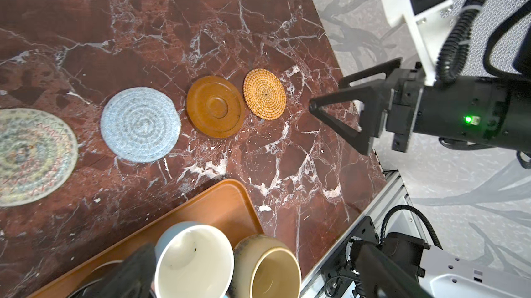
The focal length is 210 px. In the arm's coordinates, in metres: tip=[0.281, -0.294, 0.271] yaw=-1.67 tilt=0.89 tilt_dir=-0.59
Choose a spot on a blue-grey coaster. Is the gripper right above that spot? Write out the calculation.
Blue-grey coaster: pixel (141, 124)
Where the gripper would land: (174, 226)
Error right in the picture: about -0.046 m
Error up in the picture: about 0.129 m
Picture right, in the arm's axes = (cos(yaw), sin(yaw)) = (cos(-1.67), sin(-1.67)) = (-0.099, -0.995)
Picture up, in the arm's axes = (-sin(yaw), cos(yaw)) = (0.995, -0.099)
Move = error right * picture right + error up * picture up = -0.046 * (-0.099, -0.995) + 0.129 * (0.995, -0.099) = (0.133, 0.033) m
Target = tip + move = (0.281, -0.294) + (0.133, 0.033) = (0.414, -0.261) m
Length of the move = sqrt(0.133^2 + 0.033^2) = 0.137 m
Lined up (within 0.02 m)? 0.137 >= 0.02, so no
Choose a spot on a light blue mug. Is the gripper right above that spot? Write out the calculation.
Light blue mug: pixel (193, 248)
Where the gripper would land: (174, 226)
Error right in the picture: about 0.044 m
Error up in the picture: about -0.036 m
Picture right, in the arm's axes = (cos(yaw), sin(yaw)) = (cos(-1.67), sin(-1.67)) = (-0.099, -0.995)
Picture up, in the arm's axes = (-sin(yaw), cos(yaw)) = (0.995, -0.099)
Move = error right * picture right + error up * picture up = 0.044 * (-0.099, -0.995) + (-0.036) * (0.995, -0.099) = (-0.040, -0.040) m
Target = tip + move = (0.281, -0.294) + (-0.040, -0.040) = (0.241, -0.334) m
Length of the move = sqrt((-0.040)^2 + (-0.040)^2) = 0.057 m
Lined up (within 0.02 m)? 0.057 >= 0.02, so no
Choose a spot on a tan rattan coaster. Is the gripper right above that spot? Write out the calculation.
Tan rattan coaster: pixel (262, 86)
Where the gripper would land: (174, 226)
Error right in the picture: about 0.164 m
Error up in the picture: about 0.245 m
Picture right, in the arm's axes = (cos(yaw), sin(yaw)) = (cos(-1.67), sin(-1.67)) = (-0.099, -0.995)
Picture up, in the arm's axes = (-sin(yaw), cos(yaw)) = (0.995, -0.099)
Move = error right * picture right + error up * picture up = 0.164 * (-0.099, -0.995) + 0.245 * (0.995, -0.099) = (0.228, -0.187) m
Target = tip + move = (0.281, -0.294) + (0.228, -0.187) = (0.509, -0.481) m
Length of the move = sqrt(0.228^2 + (-0.187)^2) = 0.295 m
Lined up (within 0.02 m)? 0.295 >= 0.02, so no
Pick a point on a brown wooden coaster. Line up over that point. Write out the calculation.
Brown wooden coaster: pixel (214, 99)
Where the gripper would land: (174, 226)
Error right in the picture: about 0.062 m
Error up in the picture: about 0.193 m
Picture right, in the arm's axes = (cos(yaw), sin(yaw)) = (cos(-1.67), sin(-1.67)) = (-0.099, -0.995)
Picture up, in the arm's axes = (-sin(yaw), cos(yaw)) = (0.995, -0.099)
Move = error right * picture right + error up * picture up = 0.062 * (-0.099, -0.995) + 0.193 * (0.995, -0.099) = (0.186, -0.081) m
Target = tip + move = (0.281, -0.294) + (0.186, -0.081) = (0.467, -0.375) m
Length of the move = sqrt(0.186^2 + (-0.081)^2) = 0.203 m
Lined up to begin with (within 0.02 m)? 0.203 >= 0.02, so no
